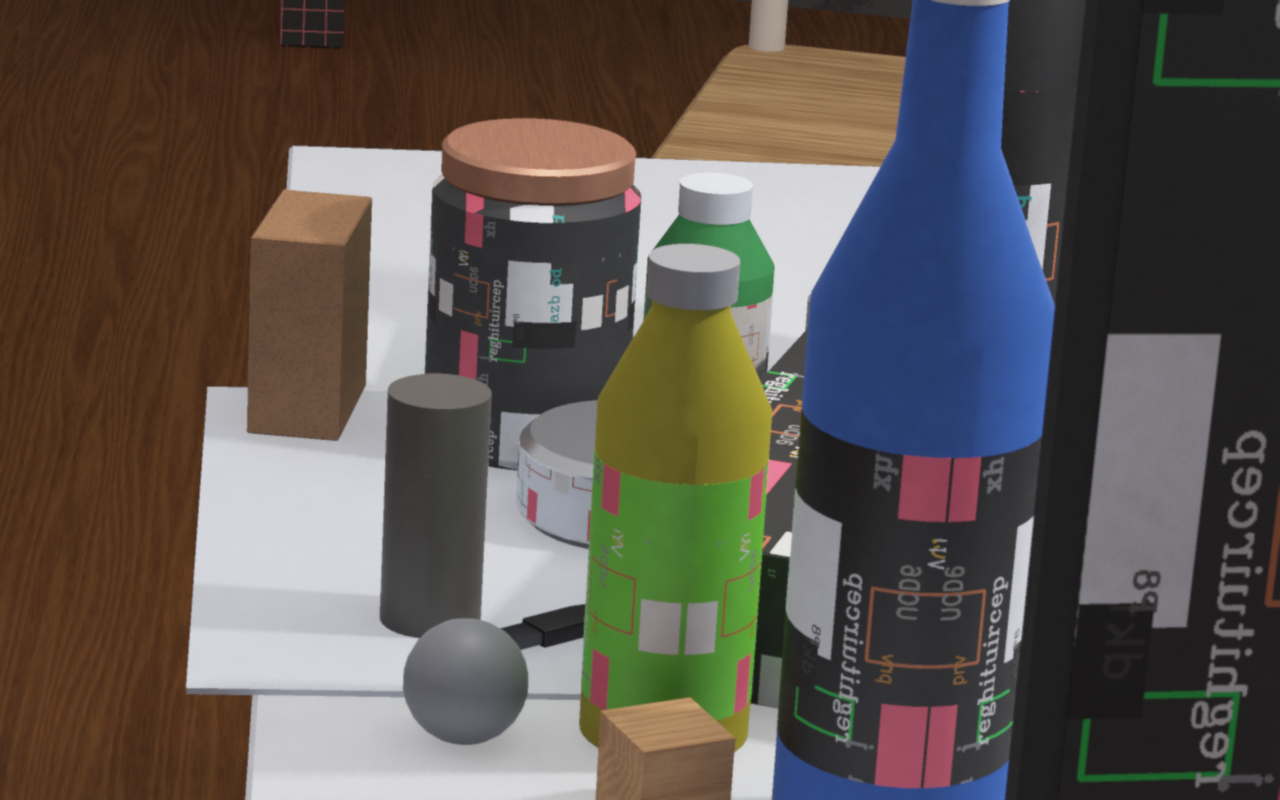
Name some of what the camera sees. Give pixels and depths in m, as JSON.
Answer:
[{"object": "bottle", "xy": [678, 504], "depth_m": 1.190}, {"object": "cylinder", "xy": [434, 501], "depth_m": 1.291}]

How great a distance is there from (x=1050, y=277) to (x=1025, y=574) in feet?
1.384

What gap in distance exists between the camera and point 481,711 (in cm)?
121.2

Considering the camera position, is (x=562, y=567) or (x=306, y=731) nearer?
(x=306, y=731)

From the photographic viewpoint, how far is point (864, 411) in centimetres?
109.5

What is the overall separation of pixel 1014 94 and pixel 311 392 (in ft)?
1.031

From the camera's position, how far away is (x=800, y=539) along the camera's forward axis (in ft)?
3.706

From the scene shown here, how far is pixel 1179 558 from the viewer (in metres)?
0.750

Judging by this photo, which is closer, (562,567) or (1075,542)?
(1075,542)

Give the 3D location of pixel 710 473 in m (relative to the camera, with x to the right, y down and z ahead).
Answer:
(0.023, 0.024, 1.188)

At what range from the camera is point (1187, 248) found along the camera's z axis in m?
0.726

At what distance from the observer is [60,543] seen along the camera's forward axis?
9.869 feet

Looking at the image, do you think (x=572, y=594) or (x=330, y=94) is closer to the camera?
(x=572, y=594)

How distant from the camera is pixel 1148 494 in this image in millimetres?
744

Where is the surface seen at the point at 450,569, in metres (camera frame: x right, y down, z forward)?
(-0.068, 0.061, 1.301)

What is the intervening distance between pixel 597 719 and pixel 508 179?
28.3 cm

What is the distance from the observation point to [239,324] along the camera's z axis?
3.556m

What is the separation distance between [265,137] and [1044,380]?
313.7 cm
